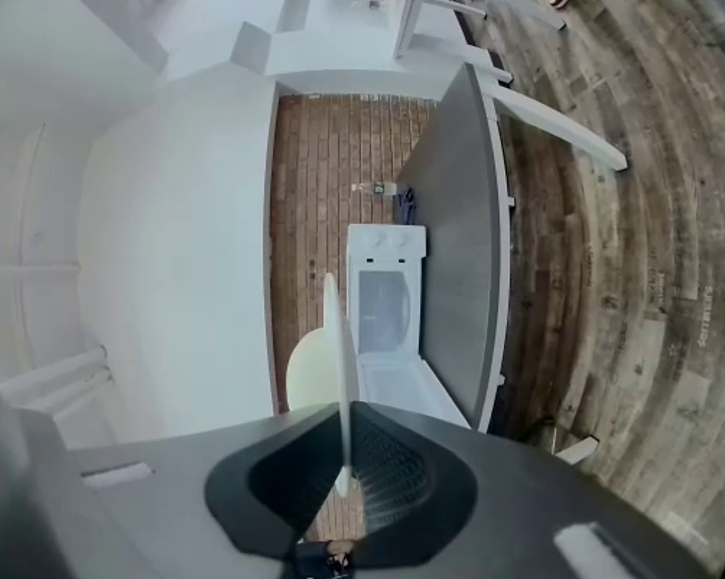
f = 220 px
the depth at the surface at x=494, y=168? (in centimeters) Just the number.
36.7

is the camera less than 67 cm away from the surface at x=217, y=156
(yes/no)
no

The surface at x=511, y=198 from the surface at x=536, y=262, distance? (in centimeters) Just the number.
45.0

